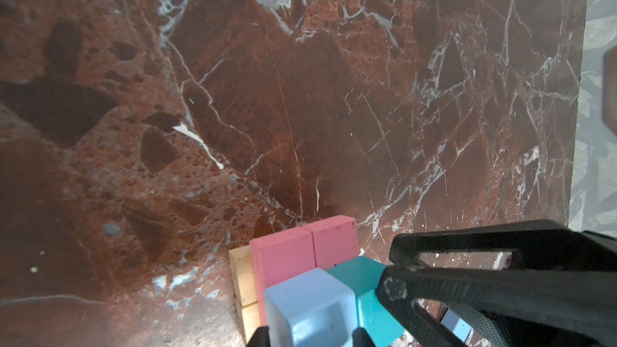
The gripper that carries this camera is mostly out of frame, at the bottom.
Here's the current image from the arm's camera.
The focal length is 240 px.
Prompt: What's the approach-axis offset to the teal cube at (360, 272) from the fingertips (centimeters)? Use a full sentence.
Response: Depth-wise, along the approach, the teal cube at (360, 272) lies in front of the fingers by 3.2 centimeters.

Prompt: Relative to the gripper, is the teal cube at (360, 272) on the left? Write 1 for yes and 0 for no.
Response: 0

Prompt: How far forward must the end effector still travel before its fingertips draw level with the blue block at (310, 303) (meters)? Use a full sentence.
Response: Only counting the approach direction, the blue block at (310, 303) is forward of the fingertip plane by 0.007 meters.

